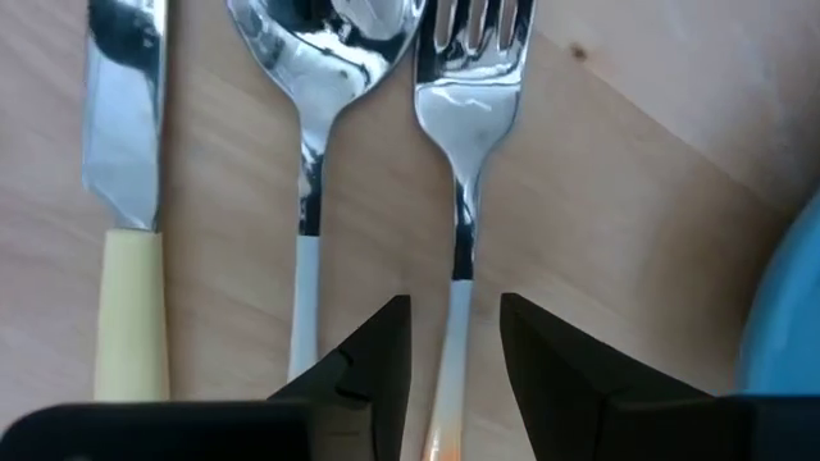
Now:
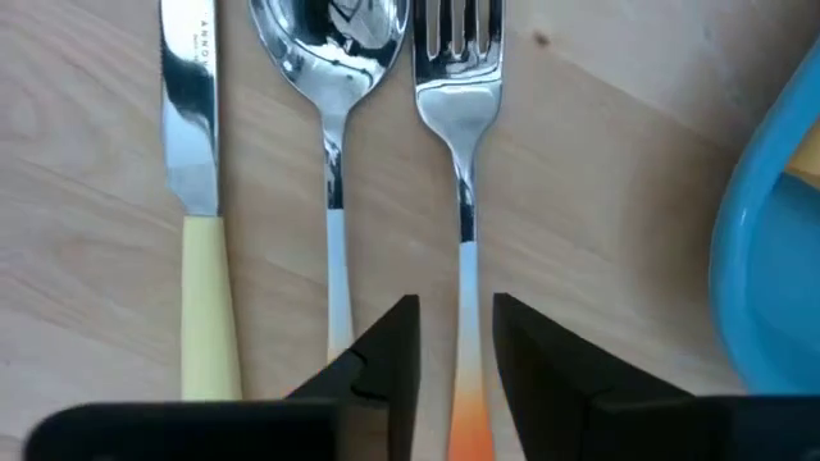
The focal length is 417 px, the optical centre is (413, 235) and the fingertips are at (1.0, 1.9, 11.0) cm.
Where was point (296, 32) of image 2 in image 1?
[276, 4]
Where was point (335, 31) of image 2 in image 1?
[330, 10]
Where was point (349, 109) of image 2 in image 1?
[337, 112]
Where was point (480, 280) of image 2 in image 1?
[470, 321]
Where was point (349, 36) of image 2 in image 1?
[347, 19]
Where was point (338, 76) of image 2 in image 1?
[329, 69]
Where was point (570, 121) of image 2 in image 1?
[596, 149]
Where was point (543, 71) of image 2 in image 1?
[575, 88]
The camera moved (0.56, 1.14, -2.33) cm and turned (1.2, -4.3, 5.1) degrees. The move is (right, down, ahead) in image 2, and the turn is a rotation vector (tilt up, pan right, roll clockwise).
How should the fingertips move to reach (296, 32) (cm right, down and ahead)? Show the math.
Same point in image 1: (276, 4)
Lens distortion: small
Without the rotation = (276, 4) rotated by (-1.2, 4.3, -5.1) degrees = (292, 32)
Shift in x = 292 - 296 = -4 px, too small to triangulate
Depth by eye ≈ 10.9 cm
Right of the camera = (x - centre x) · depth / focal length = (296 - 413) · 10.9 / 417 = -3.1 cm
Down from the camera = (y - centre y) · depth / focal length = (32 - 235) · 10.9 / 417 = -5.3 cm
From the fingertips = (right, down, depth) - fingertips = (-3.1, -5.3, 10.9) - (1.0, 1.9, 11.0) = (-4.1, -7.2, -0.1) cm
Between the fingers? no
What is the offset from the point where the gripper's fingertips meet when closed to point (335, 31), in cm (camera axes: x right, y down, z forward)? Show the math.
Same point in image 1: (330, 10)
Lens distortion: small
Without the rotation = (330, 10) rotated by (-1.2, 4.3, -5.1) degrees = (344, 31)
Shift in x = 344 - 335 = 9 px, too small to triangulate
Depth by eye ≈ 10.9 cm
Right of the camera = (x - centre x) · depth / focal length = (335 - 413) · 10.9 / 417 = -2.0 cm
Down from the camera = (y - centre y) · depth / focal length = (31 - 235) · 10.9 / 417 = -5.3 cm
From the fingertips = (right, down, depth) - fingertips = (-2.0, -5.3, 10.9) - (1.0, 1.9, 11.0) = (-3.0, -7.2, -0.1) cm
Between the fingers? no
